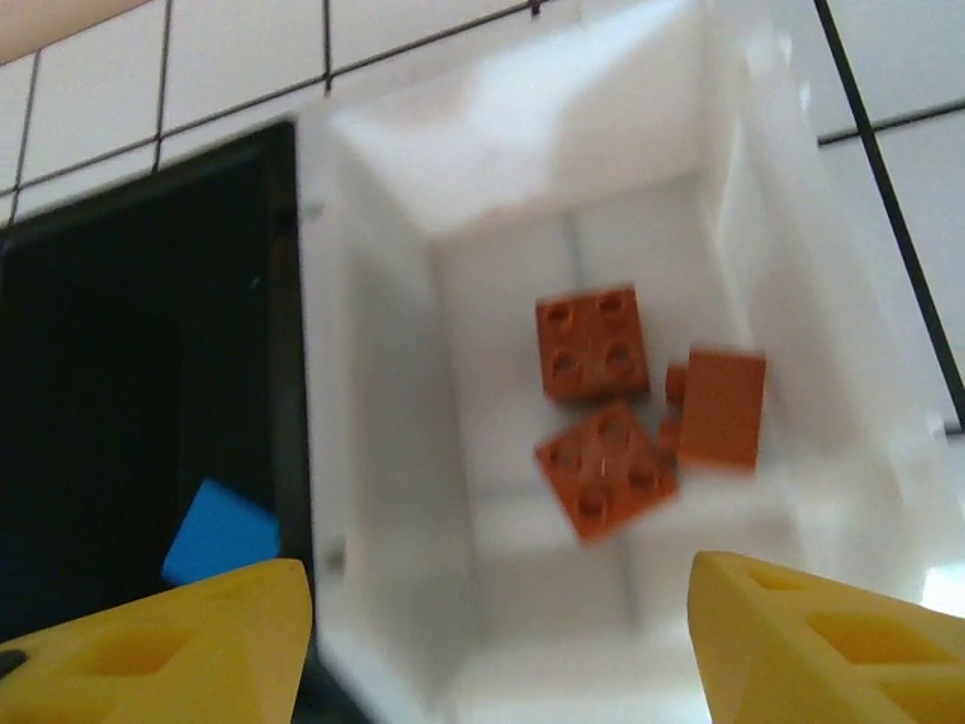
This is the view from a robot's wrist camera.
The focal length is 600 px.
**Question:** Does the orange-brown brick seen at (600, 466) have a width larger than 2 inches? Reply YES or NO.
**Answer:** NO

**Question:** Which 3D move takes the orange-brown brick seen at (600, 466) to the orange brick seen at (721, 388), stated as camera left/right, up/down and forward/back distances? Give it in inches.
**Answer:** 1.1 inches to the right, 0.9 inches up, 0.6 inches back

